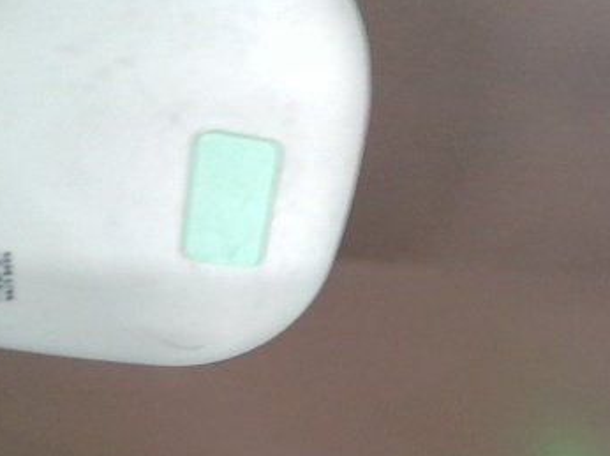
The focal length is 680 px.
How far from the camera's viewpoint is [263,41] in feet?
0.625

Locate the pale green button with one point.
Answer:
(230, 198)

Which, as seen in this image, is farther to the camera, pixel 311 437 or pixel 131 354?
pixel 311 437

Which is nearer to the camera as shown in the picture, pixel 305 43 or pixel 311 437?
pixel 305 43

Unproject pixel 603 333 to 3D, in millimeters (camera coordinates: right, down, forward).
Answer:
(210, 74, 458)

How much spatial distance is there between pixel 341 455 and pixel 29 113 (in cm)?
39.1

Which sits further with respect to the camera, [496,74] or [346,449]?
[346,449]

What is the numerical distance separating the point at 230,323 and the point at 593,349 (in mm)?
331

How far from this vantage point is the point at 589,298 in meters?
0.444

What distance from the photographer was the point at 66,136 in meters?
0.200

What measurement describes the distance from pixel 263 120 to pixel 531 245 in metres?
0.279

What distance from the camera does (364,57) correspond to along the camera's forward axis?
0.685 ft

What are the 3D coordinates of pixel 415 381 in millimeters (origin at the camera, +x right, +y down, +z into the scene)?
(79, 111, 478)

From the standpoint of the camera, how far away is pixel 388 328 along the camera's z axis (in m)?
0.457

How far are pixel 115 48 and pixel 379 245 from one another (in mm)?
264

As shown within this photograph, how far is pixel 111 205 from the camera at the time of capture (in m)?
0.209

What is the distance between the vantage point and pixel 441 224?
0.420m

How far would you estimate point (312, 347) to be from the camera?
0.464m
